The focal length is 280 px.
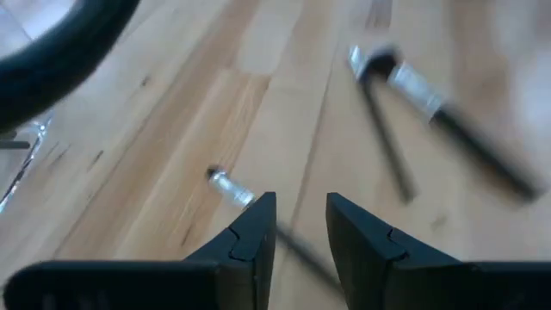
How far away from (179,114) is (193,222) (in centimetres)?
8.7

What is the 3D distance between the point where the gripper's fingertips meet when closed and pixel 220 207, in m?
0.07

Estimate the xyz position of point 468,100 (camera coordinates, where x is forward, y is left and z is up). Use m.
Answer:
(0.198, -0.137, 0.041)

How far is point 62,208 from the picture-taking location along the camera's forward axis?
167 millimetres

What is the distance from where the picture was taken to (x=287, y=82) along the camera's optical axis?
21.9 centimetres

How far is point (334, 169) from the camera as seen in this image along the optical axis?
0.563 feet

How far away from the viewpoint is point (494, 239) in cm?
14.2

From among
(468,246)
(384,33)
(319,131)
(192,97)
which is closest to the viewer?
(468,246)

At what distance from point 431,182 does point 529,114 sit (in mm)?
96

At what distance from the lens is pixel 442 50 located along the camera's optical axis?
23.1 cm

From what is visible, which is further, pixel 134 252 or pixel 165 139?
pixel 165 139

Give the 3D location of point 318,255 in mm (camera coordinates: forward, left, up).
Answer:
(143, -21, -50)

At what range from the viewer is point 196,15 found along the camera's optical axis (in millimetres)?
285

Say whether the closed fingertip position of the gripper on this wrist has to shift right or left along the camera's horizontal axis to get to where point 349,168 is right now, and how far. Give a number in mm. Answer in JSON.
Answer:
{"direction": "right", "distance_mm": 34}

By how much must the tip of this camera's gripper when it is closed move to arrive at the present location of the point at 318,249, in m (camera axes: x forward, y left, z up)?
(0.035, -0.011, -0.028)

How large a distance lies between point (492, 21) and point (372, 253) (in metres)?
0.29

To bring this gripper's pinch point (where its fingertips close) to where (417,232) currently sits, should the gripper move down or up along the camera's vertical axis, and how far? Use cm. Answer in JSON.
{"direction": "down", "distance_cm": 2.0}

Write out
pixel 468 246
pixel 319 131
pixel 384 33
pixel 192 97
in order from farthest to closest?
pixel 384 33
pixel 192 97
pixel 319 131
pixel 468 246

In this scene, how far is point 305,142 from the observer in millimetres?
185

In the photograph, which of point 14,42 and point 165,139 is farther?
point 14,42

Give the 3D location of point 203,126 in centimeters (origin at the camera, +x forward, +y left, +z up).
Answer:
(19.8, 5.2, 2.3)

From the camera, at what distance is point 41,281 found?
36 millimetres

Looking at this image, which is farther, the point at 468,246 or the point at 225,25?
the point at 225,25

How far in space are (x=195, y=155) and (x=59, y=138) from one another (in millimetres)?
105

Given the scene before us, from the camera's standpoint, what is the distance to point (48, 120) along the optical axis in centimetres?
20.9

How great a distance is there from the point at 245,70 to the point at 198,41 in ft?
0.21

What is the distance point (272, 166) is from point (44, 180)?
14.9 cm
